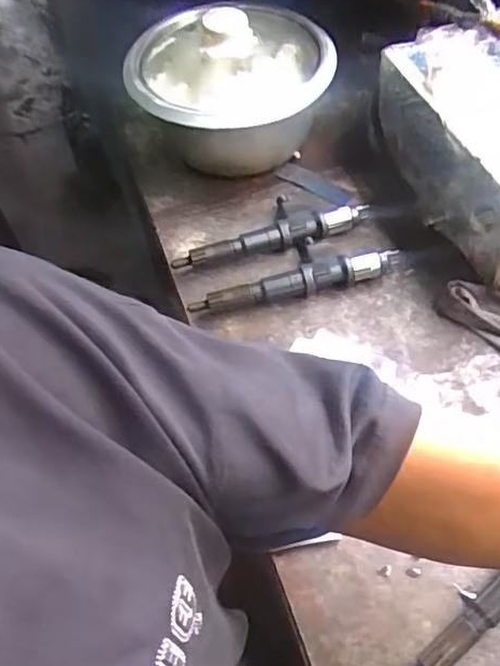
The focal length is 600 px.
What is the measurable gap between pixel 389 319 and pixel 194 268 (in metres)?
0.208

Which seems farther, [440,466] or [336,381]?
[336,381]

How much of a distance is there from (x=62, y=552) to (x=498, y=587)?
33.2 cm

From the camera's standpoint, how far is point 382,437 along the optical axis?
31.6 cm

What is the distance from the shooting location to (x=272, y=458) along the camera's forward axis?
28.3cm

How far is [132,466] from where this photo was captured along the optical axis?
0.225 metres

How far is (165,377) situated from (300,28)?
573 millimetres

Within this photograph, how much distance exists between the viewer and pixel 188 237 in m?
0.666

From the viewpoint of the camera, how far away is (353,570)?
0.440 m

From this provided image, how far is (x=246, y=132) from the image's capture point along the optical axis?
609 mm

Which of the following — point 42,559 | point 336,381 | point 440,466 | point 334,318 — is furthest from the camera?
point 334,318

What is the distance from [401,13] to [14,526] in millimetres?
708

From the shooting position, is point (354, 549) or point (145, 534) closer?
point (145, 534)

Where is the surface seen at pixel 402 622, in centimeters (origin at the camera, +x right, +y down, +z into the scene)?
(11.2, 21.1, 41.1)

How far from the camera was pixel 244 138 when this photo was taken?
24.33 inches

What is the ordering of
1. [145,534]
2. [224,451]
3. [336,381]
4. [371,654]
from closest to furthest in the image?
[145,534], [224,451], [336,381], [371,654]

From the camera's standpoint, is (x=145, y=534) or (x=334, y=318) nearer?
(x=145, y=534)

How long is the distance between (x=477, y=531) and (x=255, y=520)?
11.6 centimetres

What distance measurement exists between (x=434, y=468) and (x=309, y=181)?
0.462 metres

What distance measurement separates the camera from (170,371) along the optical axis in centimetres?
26.3

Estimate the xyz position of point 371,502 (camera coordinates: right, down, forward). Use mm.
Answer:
(67, 93, 316)

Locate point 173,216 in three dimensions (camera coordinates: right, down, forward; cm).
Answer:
(-8.2, -12.7, 69.1)

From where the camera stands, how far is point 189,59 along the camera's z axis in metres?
0.717
